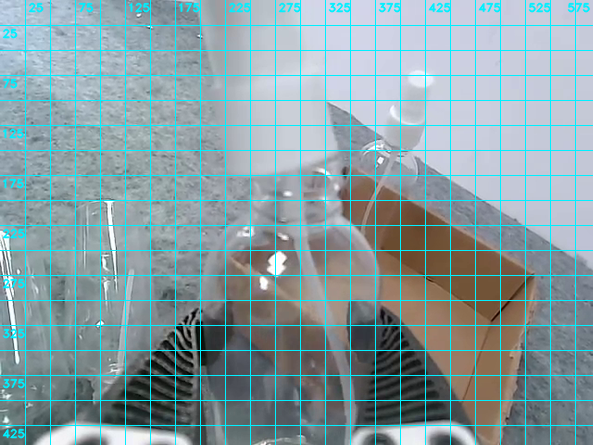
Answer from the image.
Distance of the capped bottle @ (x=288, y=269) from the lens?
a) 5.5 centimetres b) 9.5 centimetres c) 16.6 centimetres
b

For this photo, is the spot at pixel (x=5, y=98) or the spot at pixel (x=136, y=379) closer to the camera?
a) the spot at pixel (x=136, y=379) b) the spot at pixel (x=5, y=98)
a

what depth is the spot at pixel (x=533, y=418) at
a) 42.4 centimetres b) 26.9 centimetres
b

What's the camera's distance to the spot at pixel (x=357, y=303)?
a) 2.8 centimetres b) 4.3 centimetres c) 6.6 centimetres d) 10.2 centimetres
d

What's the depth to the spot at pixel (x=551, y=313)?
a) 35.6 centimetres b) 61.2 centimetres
a

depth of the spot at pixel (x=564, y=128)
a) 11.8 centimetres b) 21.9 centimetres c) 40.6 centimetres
c

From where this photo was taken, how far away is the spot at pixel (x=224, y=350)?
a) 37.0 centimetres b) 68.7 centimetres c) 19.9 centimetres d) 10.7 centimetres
d

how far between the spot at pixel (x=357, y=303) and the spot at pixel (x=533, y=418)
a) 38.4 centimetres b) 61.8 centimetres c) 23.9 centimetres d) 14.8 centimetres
c

